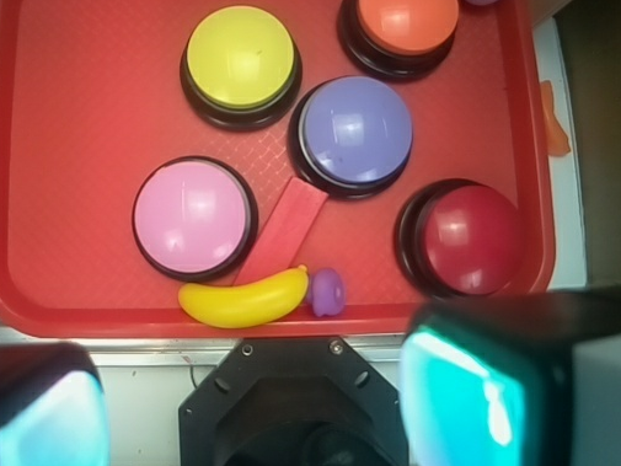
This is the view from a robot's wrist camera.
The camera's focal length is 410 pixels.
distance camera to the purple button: 262 mm
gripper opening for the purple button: 76 mm
